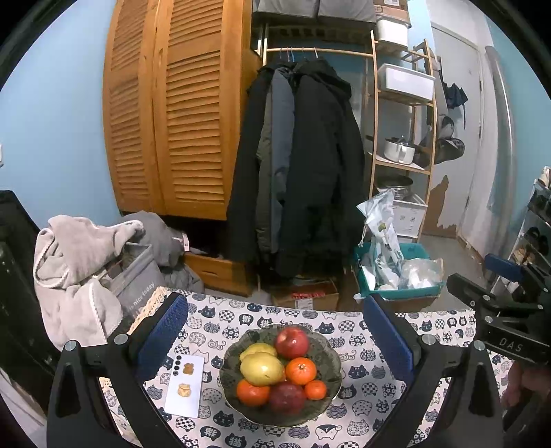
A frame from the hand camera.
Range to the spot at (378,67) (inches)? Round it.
25 inches.
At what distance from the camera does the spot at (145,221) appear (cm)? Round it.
77 centimeters.
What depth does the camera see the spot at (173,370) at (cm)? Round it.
36 centimeters.
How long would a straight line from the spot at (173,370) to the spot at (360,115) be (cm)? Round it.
129 centimeters.
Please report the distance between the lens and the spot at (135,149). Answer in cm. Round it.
76 centimeters.
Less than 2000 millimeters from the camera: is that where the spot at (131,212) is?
Yes.
